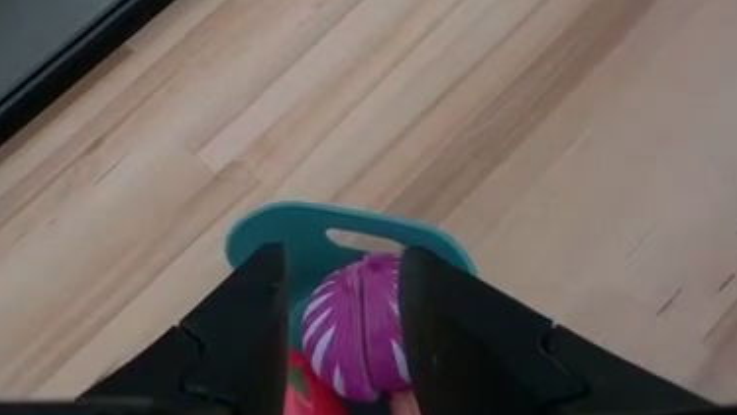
How far from the camera would you say point (541, 36) is? Reply in plain English.
Approximately 34.8 cm.
Does point (527, 264) appear closer to the camera than point (399, 44) in this picture?
yes
Which has the larger depth value, point (95, 335) or point (254, 414)? Reply in plain English.
Point (95, 335) is farther.
